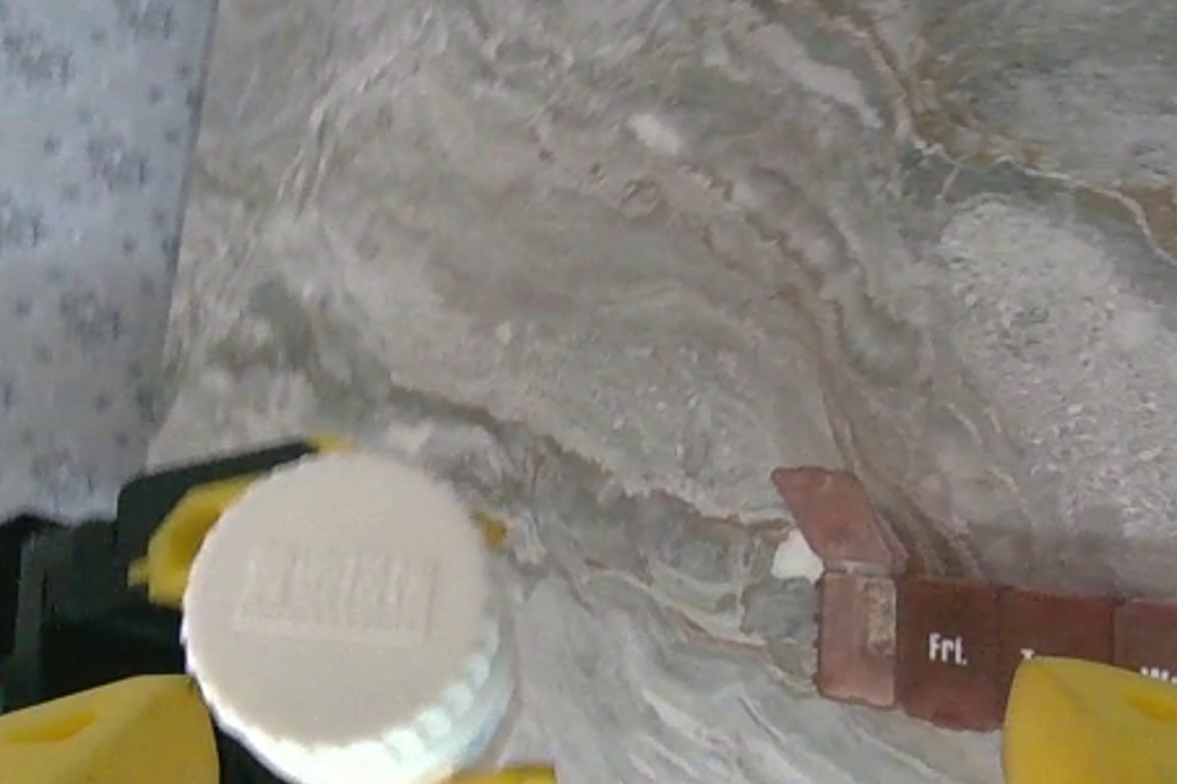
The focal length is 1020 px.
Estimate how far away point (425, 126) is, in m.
0.528
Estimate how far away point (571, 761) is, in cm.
39.6
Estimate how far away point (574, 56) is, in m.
0.457
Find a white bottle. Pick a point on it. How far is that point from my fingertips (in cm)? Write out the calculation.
Where the fingertips would meet: at (608, 717), depth: about 9.3 cm
White bottle: at (339, 618), depth: about 13.1 cm
Ahead = object depth - fingertip depth = 13.1 - 9.3 = 3.8 cm
Right of the fingertips: about -3.4 cm
Down from the fingertips: about 0.1 cm
Straight-line distance = sqrt(ahead^2 + right^2 + down^2) = sqrt(3.8^2 + (-3.4)^2 + 0.1^2) = 5.1 cm
